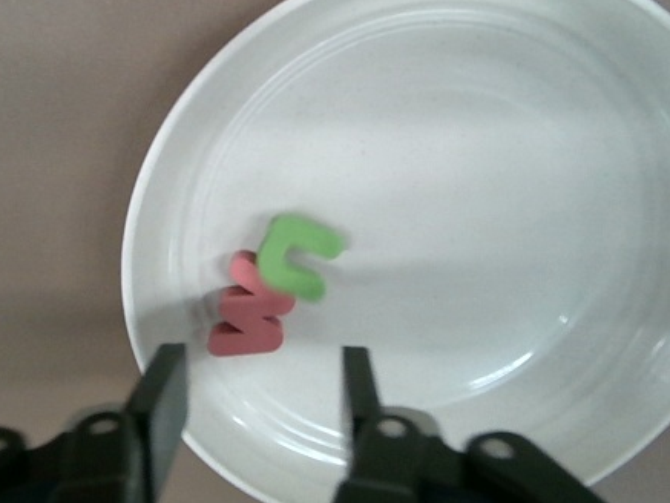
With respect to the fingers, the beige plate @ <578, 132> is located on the right.
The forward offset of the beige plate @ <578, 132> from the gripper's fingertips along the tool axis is 3 cm.
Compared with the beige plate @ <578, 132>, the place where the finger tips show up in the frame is lower.
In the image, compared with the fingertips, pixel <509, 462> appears lower.
